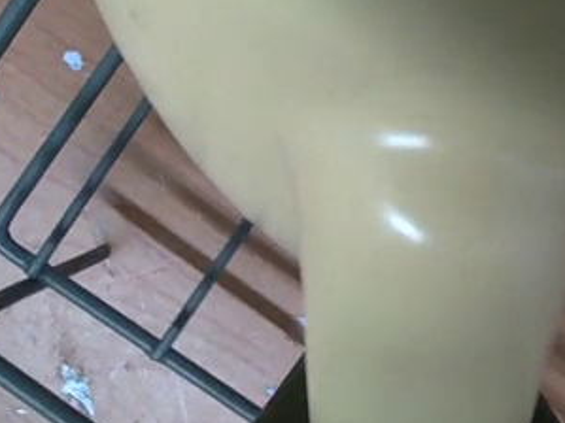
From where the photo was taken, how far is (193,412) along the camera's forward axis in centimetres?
18.2

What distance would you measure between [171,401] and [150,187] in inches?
1.94

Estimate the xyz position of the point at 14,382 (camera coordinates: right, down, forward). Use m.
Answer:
(-0.057, 0.036, 0.177)

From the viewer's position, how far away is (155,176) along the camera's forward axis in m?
0.17

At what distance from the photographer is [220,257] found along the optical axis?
0.576 feet

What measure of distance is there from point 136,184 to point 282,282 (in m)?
0.04

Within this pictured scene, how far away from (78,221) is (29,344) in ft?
0.10

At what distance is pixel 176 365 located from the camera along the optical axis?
18.0 cm

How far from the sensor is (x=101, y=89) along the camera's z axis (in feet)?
0.57

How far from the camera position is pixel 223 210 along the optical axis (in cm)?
17.4

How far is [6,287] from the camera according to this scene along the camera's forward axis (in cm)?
18.2

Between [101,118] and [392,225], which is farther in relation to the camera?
[101,118]

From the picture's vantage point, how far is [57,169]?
0.18 meters

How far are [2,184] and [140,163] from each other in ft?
0.10

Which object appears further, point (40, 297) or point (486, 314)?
point (40, 297)

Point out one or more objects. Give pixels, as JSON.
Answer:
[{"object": "mug", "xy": [418, 40]}]

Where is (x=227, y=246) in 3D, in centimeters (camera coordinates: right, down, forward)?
(-1.2, 0.7, 17.5)
